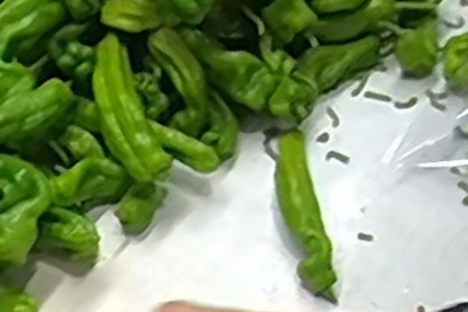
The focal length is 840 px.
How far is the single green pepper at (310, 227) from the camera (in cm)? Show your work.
Opposite edges: (287, 131), (332, 303)
Physical span ≈ 16.4 cm
Apparent span = sqrt((332 - 287)^2 + (303 - 131)^2) = 178 px
Distance = focal length * physical span / apparent span = 840 * 16.4 / 178 = 77.4 cm
